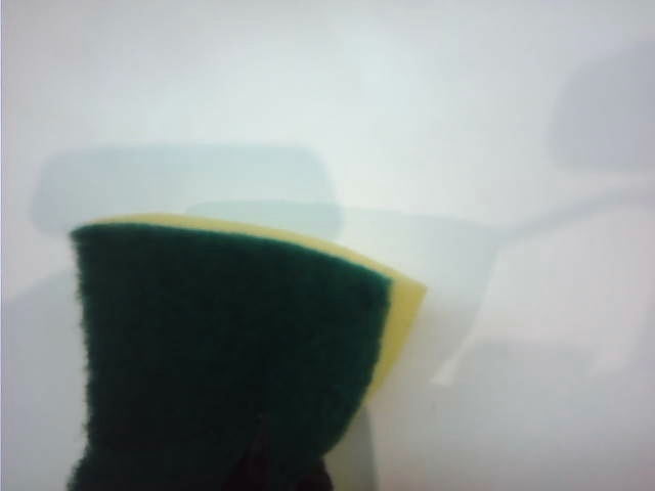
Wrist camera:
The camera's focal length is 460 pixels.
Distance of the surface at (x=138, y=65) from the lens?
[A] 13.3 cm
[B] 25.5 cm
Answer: [A]
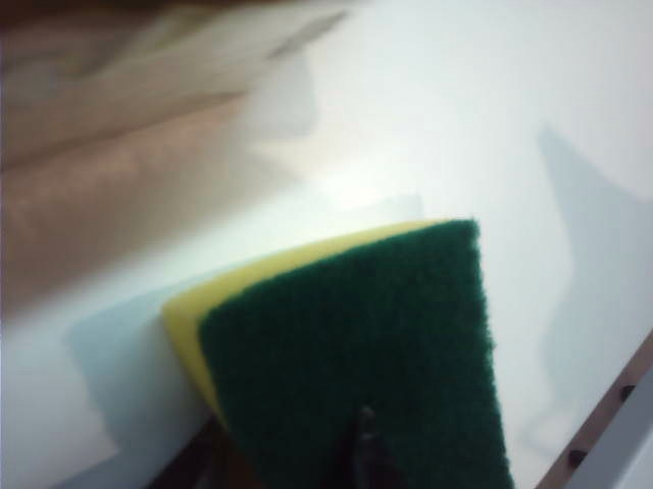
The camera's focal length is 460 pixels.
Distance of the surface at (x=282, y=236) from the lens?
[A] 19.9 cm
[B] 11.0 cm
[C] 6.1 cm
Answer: [B]
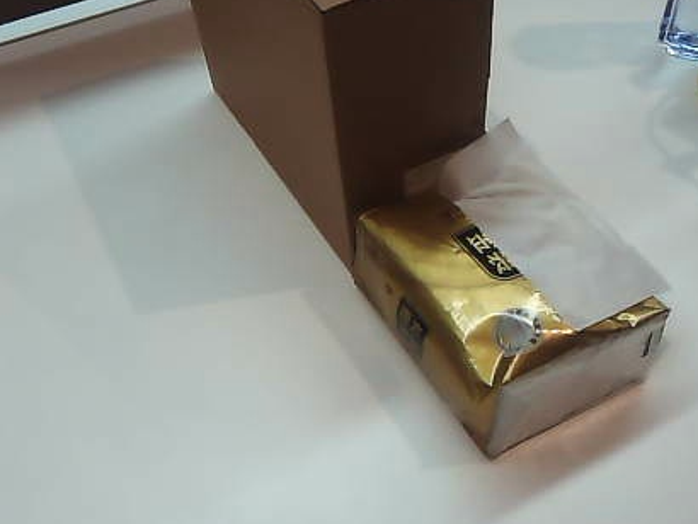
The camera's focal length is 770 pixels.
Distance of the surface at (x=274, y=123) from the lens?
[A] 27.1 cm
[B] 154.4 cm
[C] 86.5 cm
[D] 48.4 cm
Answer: [D]
